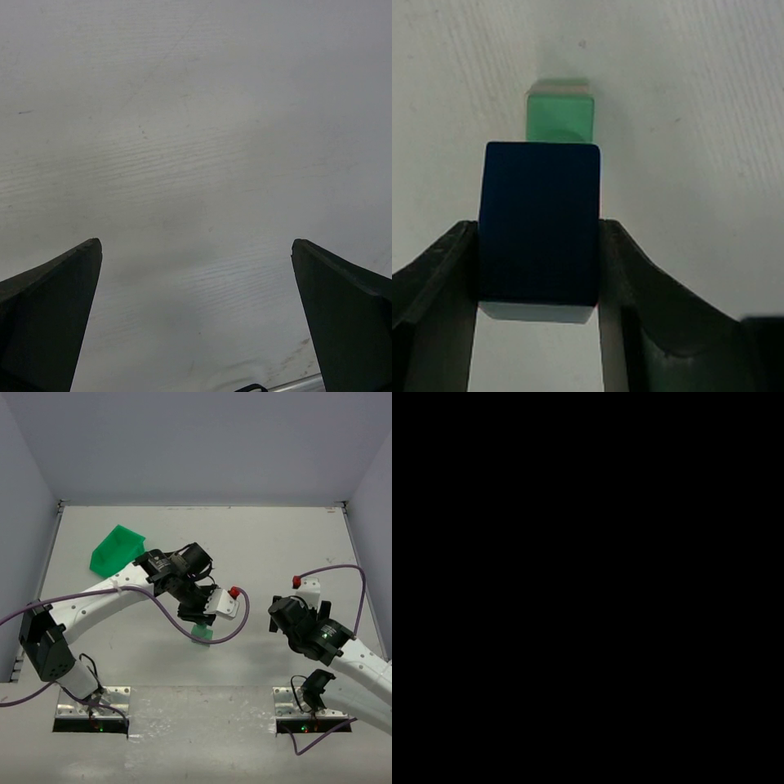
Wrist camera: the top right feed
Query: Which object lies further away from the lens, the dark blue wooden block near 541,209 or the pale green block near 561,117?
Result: The pale green block
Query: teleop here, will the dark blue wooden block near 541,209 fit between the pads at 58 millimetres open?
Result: Yes
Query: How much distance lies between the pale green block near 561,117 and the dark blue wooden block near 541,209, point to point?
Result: 10.4 centimetres
